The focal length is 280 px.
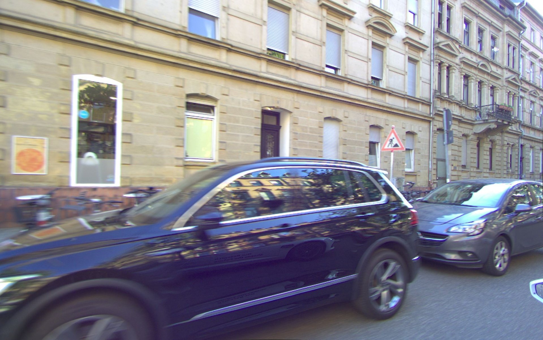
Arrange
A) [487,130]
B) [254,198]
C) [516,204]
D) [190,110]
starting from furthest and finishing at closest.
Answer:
[487,130] → [190,110] → [516,204] → [254,198]

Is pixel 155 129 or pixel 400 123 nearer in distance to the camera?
pixel 155 129

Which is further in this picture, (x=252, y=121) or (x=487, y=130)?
(x=487, y=130)

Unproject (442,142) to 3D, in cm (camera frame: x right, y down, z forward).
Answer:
(465, -77, 766)

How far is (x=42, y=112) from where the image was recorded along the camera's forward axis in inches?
270

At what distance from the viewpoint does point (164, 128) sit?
8.39 m

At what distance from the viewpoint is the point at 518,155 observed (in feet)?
76.3

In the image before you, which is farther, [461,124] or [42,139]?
[461,124]

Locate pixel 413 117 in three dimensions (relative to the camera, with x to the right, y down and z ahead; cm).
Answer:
(762, -288, 1518)

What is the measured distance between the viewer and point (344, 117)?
12360mm

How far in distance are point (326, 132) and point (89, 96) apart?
9.26 m

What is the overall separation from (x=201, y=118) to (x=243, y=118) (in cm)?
144

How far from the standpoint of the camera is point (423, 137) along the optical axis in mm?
15678

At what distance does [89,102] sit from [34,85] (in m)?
3.89

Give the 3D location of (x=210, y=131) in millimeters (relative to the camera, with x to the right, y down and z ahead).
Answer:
(-2121, -1314, 9398)

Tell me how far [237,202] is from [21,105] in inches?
256

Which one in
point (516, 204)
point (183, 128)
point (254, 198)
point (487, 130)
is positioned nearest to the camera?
point (254, 198)

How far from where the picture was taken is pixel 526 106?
2439 cm

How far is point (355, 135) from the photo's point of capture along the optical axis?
41.8 feet

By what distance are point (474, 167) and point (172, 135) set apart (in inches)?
783

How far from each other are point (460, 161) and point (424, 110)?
205 inches

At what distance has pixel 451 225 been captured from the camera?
14.6 feet

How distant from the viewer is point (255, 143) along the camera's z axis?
10007 mm
